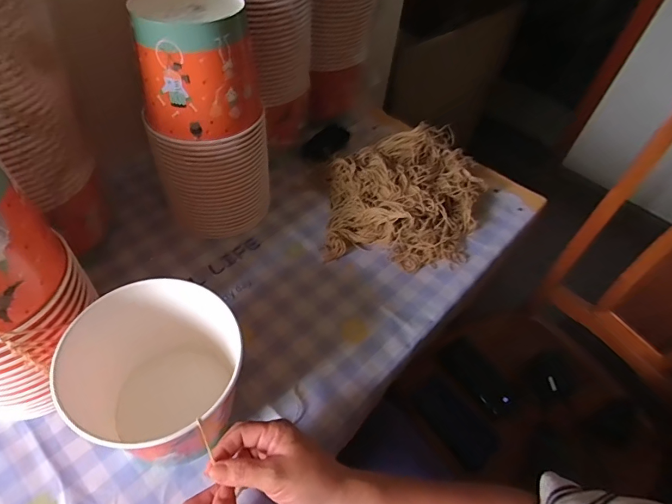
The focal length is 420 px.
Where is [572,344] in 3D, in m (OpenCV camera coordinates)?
(0.543, 0.213, 0.995)

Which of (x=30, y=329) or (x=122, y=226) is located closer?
(x=30, y=329)

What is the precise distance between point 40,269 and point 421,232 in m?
0.49

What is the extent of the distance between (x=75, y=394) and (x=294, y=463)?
0.808 feet

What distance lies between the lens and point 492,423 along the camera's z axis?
0.80 meters

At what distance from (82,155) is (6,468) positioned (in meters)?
0.35

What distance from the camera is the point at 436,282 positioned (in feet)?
2.10

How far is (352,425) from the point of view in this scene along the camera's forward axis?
19.97 inches

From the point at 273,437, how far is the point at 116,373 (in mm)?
197

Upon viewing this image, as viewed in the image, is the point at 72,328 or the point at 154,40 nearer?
the point at 72,328

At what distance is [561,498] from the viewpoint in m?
0.36

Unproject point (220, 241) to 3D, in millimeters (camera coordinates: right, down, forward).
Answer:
(-182, -16, 653)

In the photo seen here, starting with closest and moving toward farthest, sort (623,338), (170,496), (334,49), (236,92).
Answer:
(170,496) → (236,92) → (334,49) → (623,338)

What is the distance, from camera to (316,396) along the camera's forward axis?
50.7 centimetres

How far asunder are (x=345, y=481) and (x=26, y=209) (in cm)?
36.8

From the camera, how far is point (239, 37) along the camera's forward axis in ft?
1.61

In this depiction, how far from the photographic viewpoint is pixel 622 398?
915 mm

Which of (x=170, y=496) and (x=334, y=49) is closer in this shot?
(x=170, y=496)

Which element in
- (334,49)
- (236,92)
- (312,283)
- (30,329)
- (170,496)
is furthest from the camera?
(334,49)

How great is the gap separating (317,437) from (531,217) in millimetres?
509

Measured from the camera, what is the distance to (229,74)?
49.1 cm

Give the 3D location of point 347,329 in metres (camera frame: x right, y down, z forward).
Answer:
(0.015, 0.105, 0.575)

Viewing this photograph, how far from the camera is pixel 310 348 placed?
0.55m
